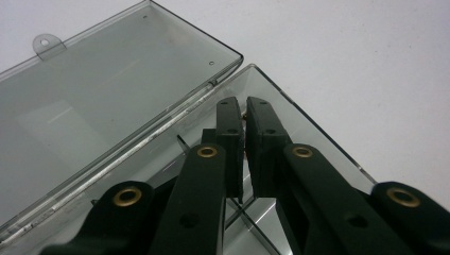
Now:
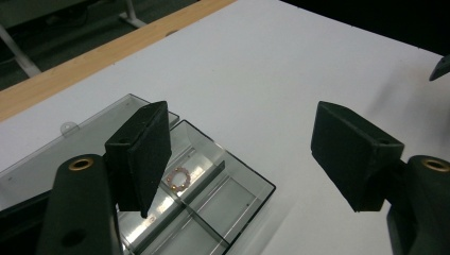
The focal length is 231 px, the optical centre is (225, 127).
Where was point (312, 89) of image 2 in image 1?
[428, 37]
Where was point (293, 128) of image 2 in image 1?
[398, 96]
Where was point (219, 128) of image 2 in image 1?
[287, 79]
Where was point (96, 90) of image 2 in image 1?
out of view
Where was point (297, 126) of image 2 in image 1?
[404, 95]
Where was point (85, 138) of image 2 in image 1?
[76, 66]
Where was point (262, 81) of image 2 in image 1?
[354, 11]
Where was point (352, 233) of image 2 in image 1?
out of view
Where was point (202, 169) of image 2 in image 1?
hidden
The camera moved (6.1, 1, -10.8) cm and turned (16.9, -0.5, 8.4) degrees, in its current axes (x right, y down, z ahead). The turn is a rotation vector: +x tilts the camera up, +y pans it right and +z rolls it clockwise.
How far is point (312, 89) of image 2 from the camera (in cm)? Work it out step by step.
Match in image 1: (428, 37)
Lens distortion: small
With the camera's turn undone = (428, 37) rotated by (-16.9, 0.5, -8.4) degrees = (405, 83)
Disparity in x = 405 − 312 = 93 px
Pixels from centre = 405 − 225 = 180 px
Depth = (focal length × move right − pixels from centre × move ahead) / disparity = (231 × 6.1 − 180 × (-10.8)) / 93 = (1409.1 − (-1944)) / 93 = 3353.1 / 93 = 36.1 cm
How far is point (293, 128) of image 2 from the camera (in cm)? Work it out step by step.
Match in image 1: (398, 96)
Lens distortion: small
With the camera's turn undone = (398, 96) rotated by (-16.9, 0.5, -8.4) degrees = (398, 139)
Disparity in x = 398 − 293 = 105 px
Pixels from centre = 398 − 225 = 173 px
Depth = (focal length × move right − pixels from centre × move ahead) / disparity = (231 × 6.1 − 173 × (-10.8)) / 105 = (1409.1 − (-1868.4)) / 105 = 3277.5 / 105 = 31.2 cm
